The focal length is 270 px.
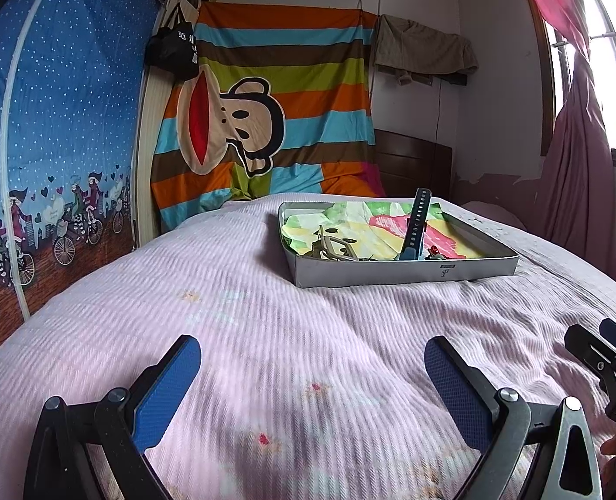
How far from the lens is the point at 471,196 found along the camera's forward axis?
154.7 centimetres

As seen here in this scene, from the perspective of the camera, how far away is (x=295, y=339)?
0.184m

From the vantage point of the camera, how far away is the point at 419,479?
0.270 feet

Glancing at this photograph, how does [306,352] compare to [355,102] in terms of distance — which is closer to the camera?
[306,352]

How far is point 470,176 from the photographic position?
155.9 cm

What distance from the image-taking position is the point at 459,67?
1.384 metres

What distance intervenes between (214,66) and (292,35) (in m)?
0.576

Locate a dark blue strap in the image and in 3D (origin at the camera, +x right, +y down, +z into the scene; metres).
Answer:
(416, 224), at (0.125, -0.031, 0.292)

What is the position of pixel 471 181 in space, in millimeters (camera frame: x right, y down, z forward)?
(1110, -476, 1544)

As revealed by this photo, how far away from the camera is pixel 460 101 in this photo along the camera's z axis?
63.15 inches

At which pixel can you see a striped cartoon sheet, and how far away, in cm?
(282, 102), 150.7 cm

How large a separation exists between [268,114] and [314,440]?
1.688 metres

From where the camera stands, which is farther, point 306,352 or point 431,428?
point 306,352

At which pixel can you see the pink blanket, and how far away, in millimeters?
(273, 307), 209 millimeters

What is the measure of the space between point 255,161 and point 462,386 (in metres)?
1.520

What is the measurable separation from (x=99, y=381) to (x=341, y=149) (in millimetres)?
1607

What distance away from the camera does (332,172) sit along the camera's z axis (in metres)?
1.470

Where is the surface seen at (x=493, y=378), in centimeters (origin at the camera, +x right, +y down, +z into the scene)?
(15.8, 10.7, 16.8)

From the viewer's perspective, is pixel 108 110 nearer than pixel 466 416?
No

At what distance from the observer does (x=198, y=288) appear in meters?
0.200
